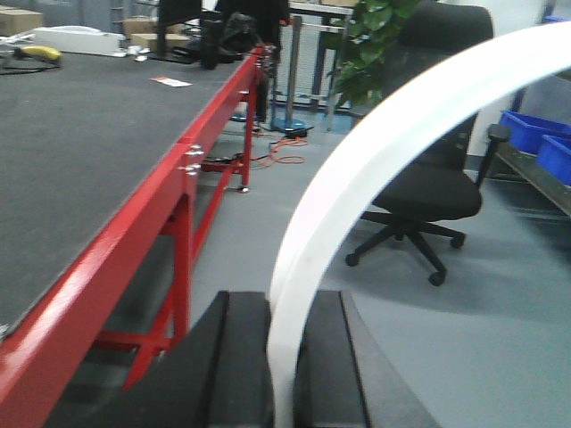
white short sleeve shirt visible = no
farther from camera (pixel (x=372, y=264) vs the green plant) = green plant
off-white curved PVC pipe visible = yes
